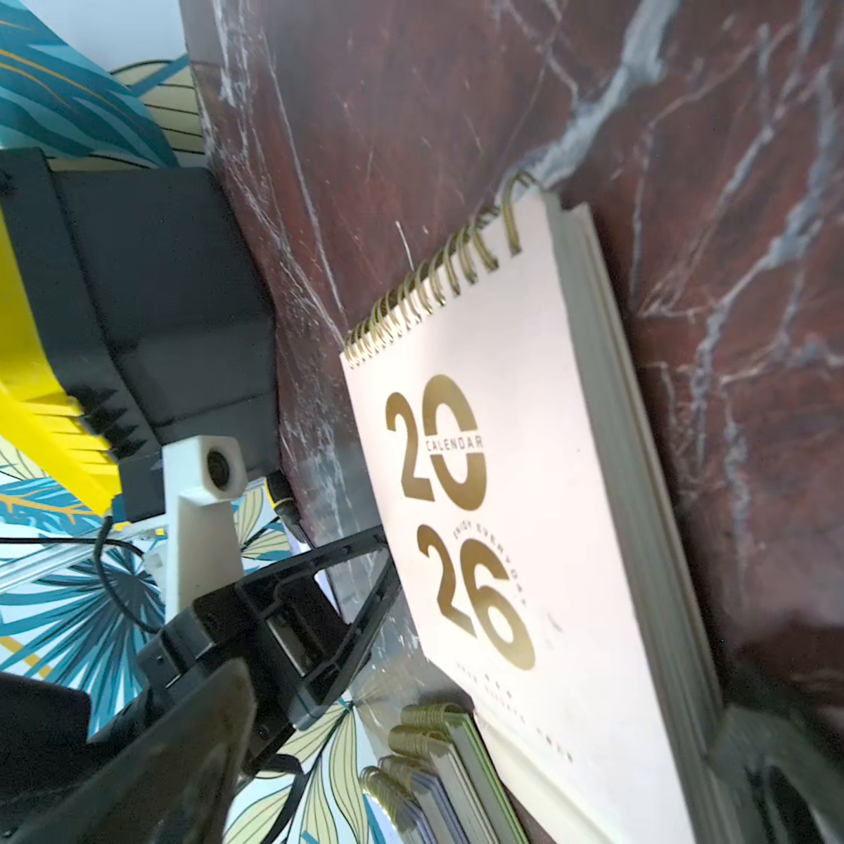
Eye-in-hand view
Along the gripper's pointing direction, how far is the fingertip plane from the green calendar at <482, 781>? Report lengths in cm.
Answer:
approximately 8.1 centimetres
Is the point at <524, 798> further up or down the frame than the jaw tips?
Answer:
down
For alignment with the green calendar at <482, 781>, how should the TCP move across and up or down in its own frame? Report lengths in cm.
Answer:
left: 0.2 centimetres, down: 18.5 centimetres
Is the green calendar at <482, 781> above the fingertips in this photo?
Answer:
no
